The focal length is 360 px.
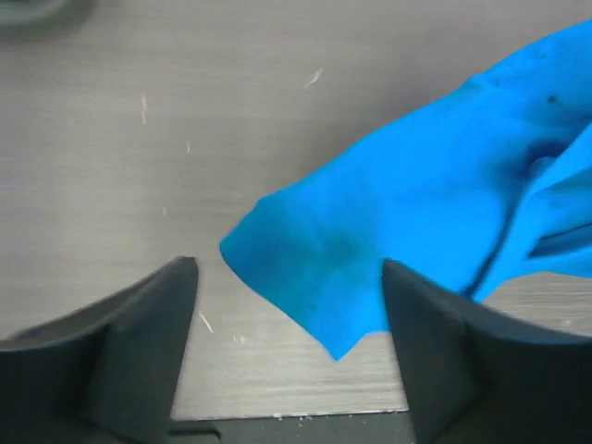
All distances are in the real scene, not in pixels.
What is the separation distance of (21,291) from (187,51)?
0.299m

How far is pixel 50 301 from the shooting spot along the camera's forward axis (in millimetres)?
361

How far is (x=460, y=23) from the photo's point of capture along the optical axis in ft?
1.405

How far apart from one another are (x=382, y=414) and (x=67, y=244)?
380 millimetres

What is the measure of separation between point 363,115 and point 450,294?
0.339 meters

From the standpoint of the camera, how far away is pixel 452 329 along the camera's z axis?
84 mm

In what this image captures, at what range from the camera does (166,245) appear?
1.238 feet

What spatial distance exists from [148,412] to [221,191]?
11.93 inches

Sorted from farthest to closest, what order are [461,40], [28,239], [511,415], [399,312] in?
[461,40] → [28,239] → [399,312] → [511,415]

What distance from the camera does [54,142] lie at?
36.7cm

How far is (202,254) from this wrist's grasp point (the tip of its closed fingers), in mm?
252

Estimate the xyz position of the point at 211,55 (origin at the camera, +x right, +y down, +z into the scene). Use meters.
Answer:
(-0.093, -0.183, 0.391)

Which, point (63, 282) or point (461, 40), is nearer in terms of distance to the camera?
point (63, 282)

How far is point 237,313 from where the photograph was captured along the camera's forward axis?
1.259 feet

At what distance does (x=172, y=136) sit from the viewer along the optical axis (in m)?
0.382

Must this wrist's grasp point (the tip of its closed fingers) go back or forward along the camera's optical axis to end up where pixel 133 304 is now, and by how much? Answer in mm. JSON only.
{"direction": "back", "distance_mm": 55}

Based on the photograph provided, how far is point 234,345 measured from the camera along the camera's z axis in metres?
0.382

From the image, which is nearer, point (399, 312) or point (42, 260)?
point (399, 312)

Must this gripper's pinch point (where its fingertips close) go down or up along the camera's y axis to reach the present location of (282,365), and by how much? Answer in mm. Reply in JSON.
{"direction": "down", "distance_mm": 133}

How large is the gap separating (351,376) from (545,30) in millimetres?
475

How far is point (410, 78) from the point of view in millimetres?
418

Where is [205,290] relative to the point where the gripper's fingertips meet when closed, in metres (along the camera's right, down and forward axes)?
(-0.092, 0.052, 0.231)

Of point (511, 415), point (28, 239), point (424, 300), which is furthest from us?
point (28, 239)

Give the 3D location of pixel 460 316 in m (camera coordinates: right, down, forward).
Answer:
(0.039, 0.022, 0.086)

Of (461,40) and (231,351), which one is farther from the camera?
(461,40)

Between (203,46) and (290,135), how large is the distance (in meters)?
0.134

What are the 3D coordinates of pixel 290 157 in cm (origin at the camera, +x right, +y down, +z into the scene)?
(-0.7, -7.2, 39.7)
